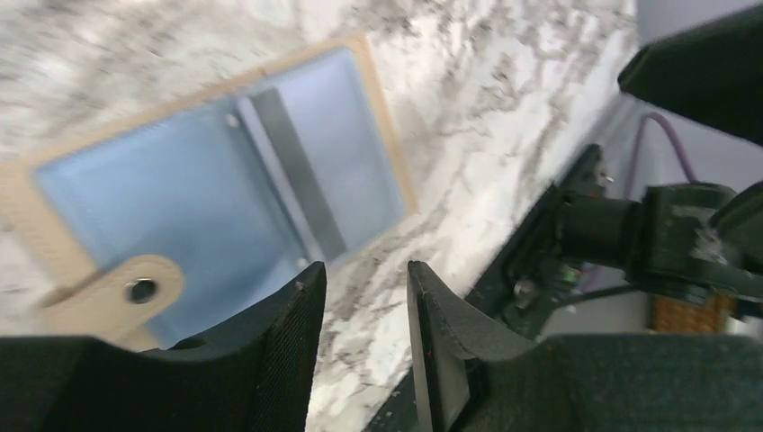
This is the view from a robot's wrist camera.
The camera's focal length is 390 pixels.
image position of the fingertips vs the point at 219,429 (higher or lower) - higher
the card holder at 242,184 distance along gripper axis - 4cm
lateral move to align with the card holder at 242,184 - left: 5cm
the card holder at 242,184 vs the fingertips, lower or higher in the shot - higher
